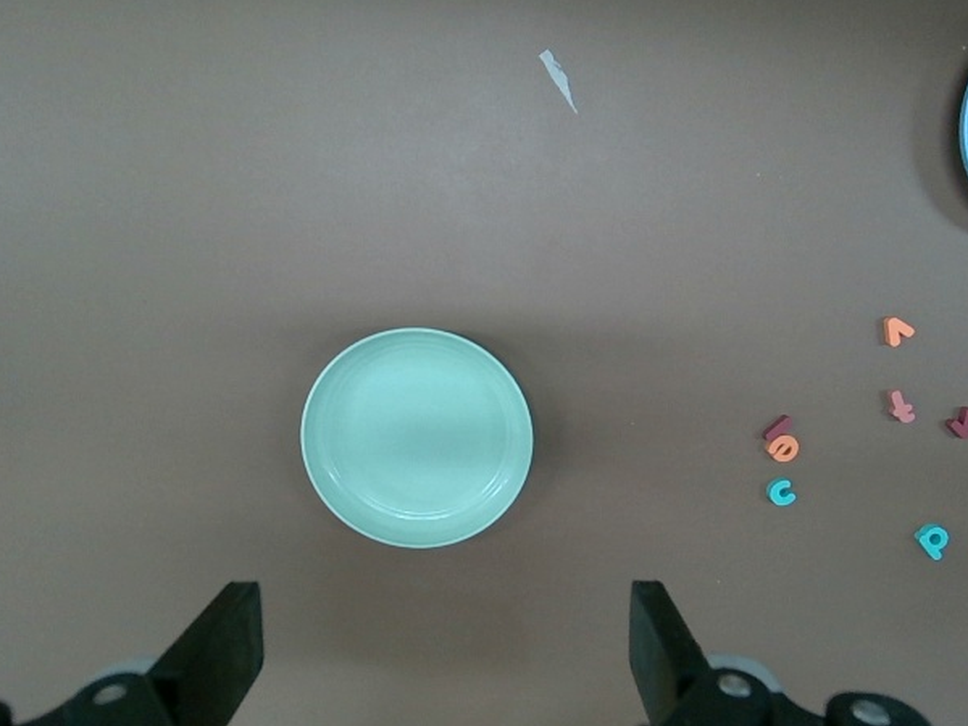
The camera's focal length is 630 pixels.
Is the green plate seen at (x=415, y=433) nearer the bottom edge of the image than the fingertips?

No.

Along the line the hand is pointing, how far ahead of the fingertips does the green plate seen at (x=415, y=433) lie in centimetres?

38.5 cm in the pointing direction.

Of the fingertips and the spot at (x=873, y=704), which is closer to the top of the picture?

The fingertips are nearer the top of the picture than the spot at (x=873, y=704).

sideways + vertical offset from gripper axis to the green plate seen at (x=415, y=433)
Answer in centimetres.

It's 5.4 cm left and 3.7 cm down.

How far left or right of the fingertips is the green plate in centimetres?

For the green plate: 5.4 cm left.

